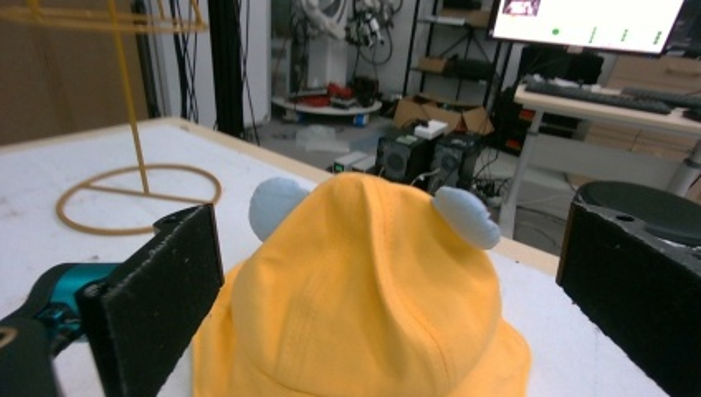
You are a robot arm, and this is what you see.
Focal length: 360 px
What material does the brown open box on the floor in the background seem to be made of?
Cardboard

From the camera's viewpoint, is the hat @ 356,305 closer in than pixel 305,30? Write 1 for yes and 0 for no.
1

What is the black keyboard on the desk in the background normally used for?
Typing on a computer

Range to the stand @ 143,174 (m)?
0.39 metres

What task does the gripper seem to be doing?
Picking up a yellow hat

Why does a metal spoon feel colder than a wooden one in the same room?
Metal conducts heat away from your hand faster than wood does.

